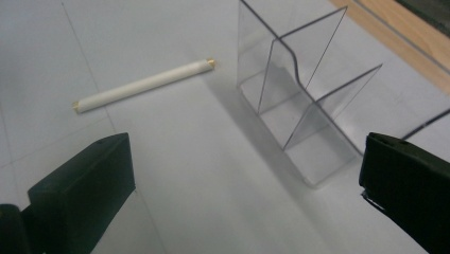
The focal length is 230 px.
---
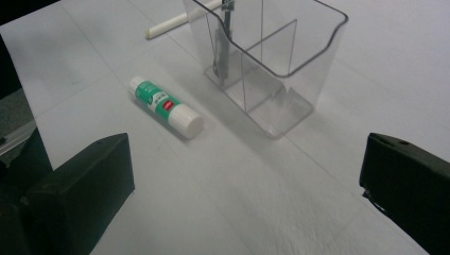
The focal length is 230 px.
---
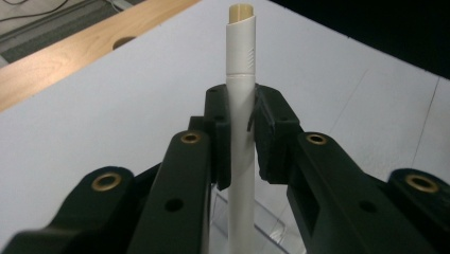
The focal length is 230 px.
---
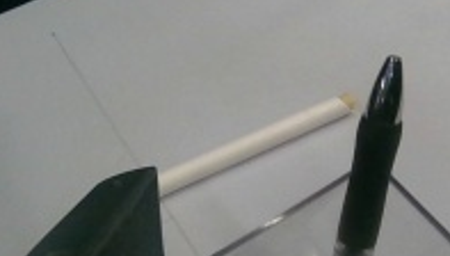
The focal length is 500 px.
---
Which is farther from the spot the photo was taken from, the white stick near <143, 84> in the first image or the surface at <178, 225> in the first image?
the white stick near <143, 84> in the first image
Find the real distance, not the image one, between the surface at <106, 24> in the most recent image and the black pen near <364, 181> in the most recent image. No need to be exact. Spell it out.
thirty centimetres
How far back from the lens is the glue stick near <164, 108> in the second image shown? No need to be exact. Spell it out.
twenty-three centimetres
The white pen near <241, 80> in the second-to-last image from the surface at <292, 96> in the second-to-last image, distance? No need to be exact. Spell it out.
twenty-two centimetres
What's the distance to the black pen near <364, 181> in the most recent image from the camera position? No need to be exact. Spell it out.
thirteen centimetres
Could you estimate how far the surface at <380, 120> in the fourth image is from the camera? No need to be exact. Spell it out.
twelve centimetres
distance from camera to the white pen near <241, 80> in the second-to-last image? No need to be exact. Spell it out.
ten centimetres
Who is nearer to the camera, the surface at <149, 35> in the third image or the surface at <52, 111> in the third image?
the surface at <52, 111> in the third image
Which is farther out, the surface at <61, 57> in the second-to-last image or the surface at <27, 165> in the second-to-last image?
the surface at <61, 57> in the second-to-last image
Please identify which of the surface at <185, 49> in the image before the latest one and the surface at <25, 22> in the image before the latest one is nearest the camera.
the surface at <185, 49> in the image before the latest one
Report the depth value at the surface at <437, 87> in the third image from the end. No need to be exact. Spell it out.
twenty-three centimetres
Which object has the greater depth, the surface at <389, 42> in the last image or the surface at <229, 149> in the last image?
the surface at <389, 42> in the last image
